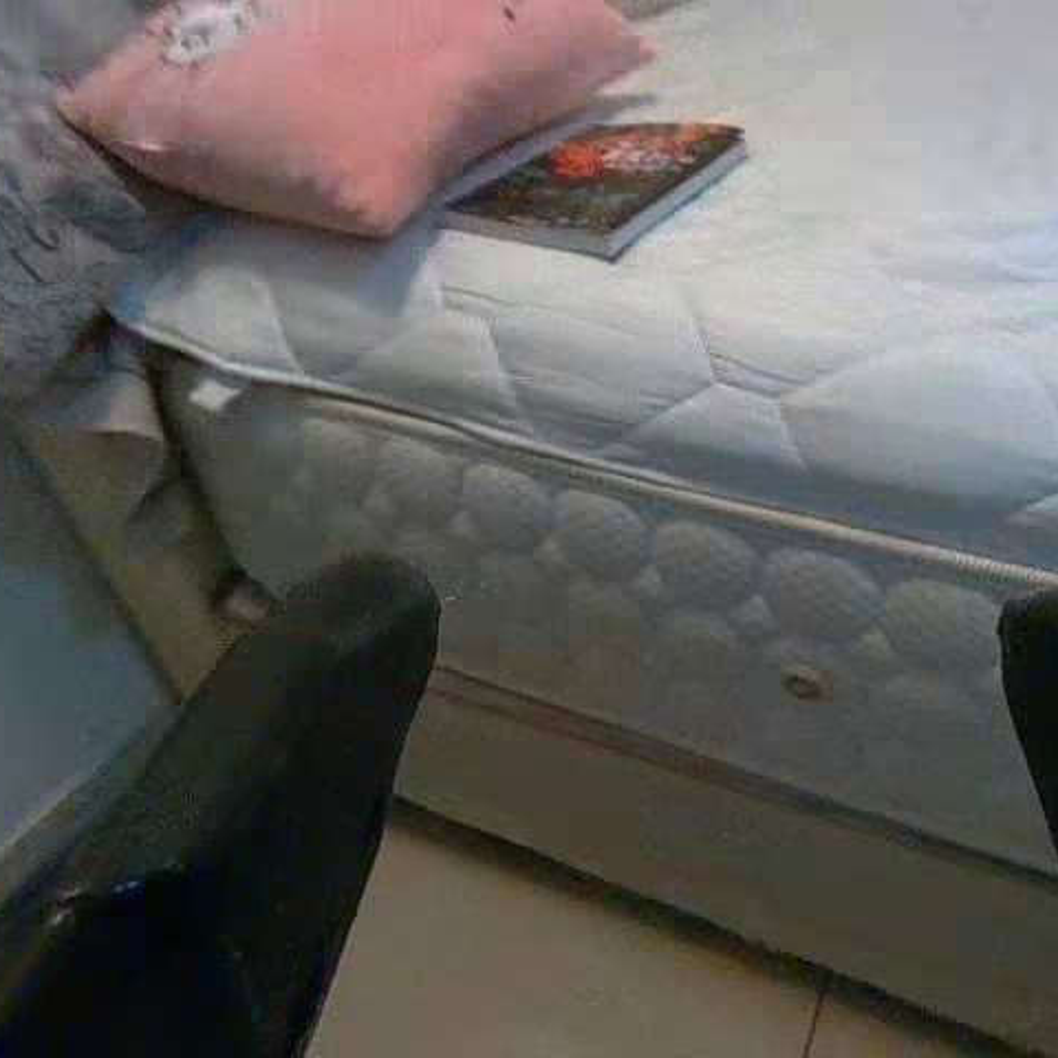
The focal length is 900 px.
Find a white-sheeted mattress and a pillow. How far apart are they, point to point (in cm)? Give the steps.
White-sheeted mattress: at (999, 331), depth ≈ 44.0 cm
Pillow: at (314, 111), depth ≈ 55.3 cm
Gap across the image ≈ 41.2 cm
Depth gap = 55.3 - 44.0 = 11.3 cm
Straight-line distance = √(gap across the image² + depth gap²) = √(41.2² + 11.3²) = 42.7 cm
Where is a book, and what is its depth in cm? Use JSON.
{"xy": [587, 197], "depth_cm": 60.2}
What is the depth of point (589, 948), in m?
0.796
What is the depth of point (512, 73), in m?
0.653
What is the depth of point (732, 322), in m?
0.486
